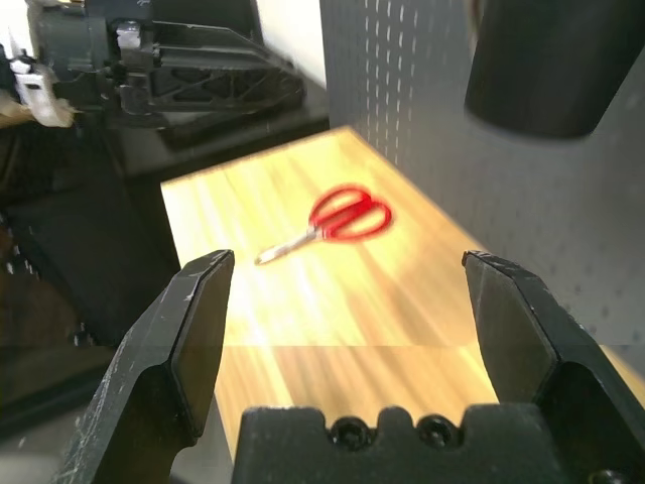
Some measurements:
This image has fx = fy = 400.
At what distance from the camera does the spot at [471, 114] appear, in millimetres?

192 millimetres or so.

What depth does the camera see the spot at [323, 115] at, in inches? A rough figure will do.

Depth: 35 inches.

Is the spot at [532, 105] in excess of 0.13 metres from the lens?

Yes

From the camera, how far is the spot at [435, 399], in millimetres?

Maybe 289 millimetres.

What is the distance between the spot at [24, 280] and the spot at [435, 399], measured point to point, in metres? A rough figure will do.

It comes to 1.38 metres.

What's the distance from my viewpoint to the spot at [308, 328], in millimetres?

The camera is 347 millimetres from the spot at [308, 328].

